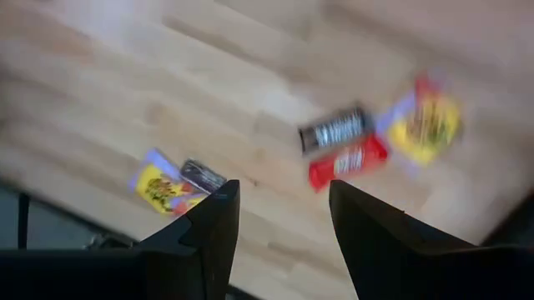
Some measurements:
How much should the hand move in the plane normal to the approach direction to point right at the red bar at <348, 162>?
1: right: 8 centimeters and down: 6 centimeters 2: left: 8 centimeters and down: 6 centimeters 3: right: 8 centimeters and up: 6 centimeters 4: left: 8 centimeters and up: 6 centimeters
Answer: 1
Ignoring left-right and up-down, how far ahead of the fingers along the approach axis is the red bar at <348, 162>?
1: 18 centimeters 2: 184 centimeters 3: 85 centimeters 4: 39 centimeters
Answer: 1
